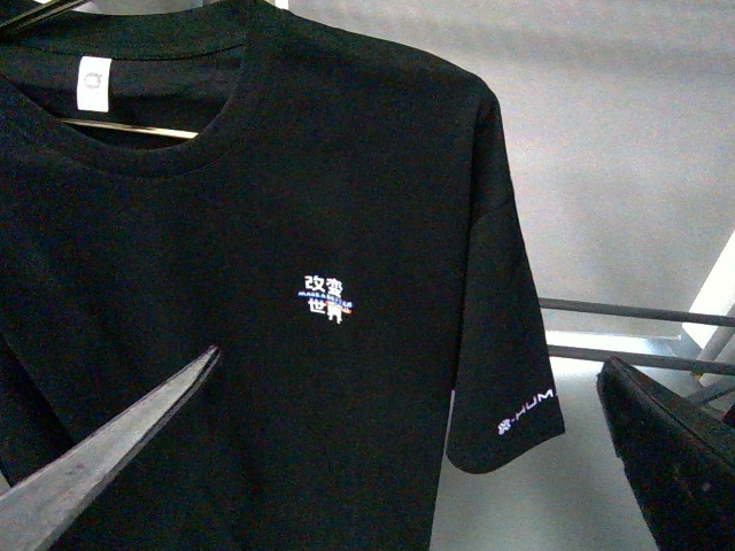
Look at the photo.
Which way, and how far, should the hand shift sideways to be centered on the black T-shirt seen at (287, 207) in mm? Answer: Left: 61 millimetres
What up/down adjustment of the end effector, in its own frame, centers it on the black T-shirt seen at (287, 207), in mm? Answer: Down: 38 millimetres
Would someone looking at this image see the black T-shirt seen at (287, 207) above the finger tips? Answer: Yes
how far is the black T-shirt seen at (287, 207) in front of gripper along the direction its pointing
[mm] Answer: 199 millimetres
